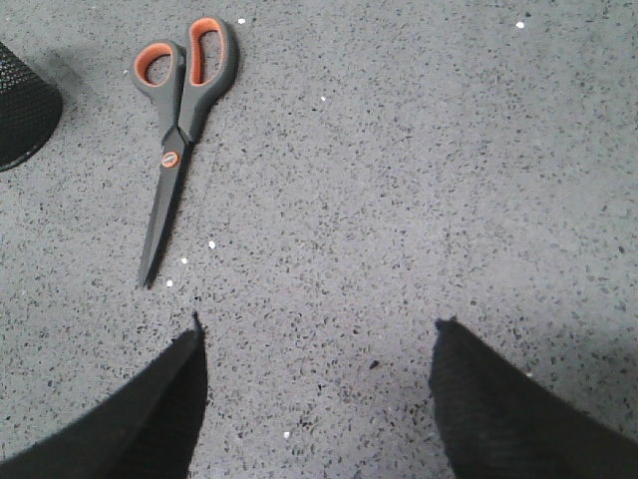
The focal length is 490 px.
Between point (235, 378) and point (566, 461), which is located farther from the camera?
point (235, 378)

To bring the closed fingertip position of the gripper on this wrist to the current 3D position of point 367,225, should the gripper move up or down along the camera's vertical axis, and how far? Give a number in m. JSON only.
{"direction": "up", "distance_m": 0.034}

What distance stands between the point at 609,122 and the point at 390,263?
128mm

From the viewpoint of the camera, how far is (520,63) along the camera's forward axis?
272 millimetres

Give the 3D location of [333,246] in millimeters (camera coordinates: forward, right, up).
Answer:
(253, 6, -9)

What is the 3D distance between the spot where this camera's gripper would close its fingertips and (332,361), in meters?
0.114

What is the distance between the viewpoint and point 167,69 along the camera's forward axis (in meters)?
0.352

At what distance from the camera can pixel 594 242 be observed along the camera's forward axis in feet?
0.718

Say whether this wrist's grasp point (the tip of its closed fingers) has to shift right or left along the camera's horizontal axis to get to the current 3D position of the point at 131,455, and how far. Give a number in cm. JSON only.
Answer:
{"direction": "left", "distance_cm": 2.8}

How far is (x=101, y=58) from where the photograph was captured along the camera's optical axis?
1.249ft

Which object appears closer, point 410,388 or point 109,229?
point 410,388

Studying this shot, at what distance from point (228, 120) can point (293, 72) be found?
2.06 inches

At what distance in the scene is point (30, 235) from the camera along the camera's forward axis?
0.316 metres

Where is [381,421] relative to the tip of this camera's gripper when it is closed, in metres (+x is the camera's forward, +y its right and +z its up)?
(0.093, 0.024, -0.051)

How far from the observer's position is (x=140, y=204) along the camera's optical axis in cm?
30.2

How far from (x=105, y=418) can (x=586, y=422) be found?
0.074 meters

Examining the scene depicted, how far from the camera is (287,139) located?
0.294 meters

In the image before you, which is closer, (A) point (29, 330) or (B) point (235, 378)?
(B) point (235, 378)

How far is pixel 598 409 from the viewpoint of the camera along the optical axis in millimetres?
191

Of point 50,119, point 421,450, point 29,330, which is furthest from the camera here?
point 50,119

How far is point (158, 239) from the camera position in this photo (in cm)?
27.8

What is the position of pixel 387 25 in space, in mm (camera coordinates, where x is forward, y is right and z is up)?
(314, 41, 130)

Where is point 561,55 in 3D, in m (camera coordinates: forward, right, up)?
(0.267, 0.130, 0.094)

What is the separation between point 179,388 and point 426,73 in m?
0.246

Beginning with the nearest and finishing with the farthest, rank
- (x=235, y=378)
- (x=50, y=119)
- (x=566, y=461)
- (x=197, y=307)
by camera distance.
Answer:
1. (x=566, y=461)
2. (x=235, y=378)
3. (x=197, y=307)
4. (x=50, y=119)

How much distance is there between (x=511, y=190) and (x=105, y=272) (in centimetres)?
22.9

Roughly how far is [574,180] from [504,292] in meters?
0.066
